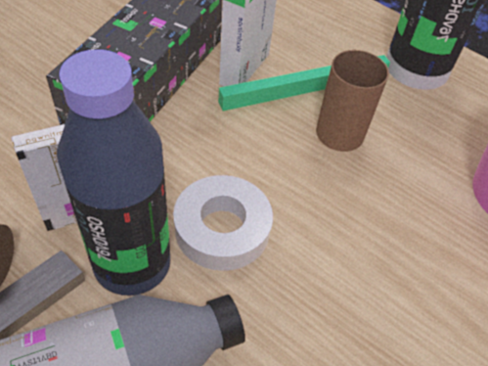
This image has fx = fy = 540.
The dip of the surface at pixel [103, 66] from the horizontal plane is 0 degrees.
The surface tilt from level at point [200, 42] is 90 degrees.
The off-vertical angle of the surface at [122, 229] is 0 degrees.
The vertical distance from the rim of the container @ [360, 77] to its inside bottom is 6.5 cm.
